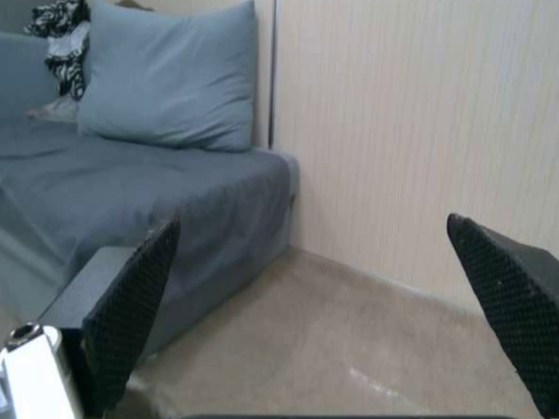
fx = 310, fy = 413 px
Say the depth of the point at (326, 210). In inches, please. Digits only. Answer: 45.9
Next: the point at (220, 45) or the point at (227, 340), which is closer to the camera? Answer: point at (227, 340)
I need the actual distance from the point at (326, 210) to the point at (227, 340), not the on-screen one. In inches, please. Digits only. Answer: 21.3
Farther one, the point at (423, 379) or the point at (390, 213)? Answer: point at (390, 213)
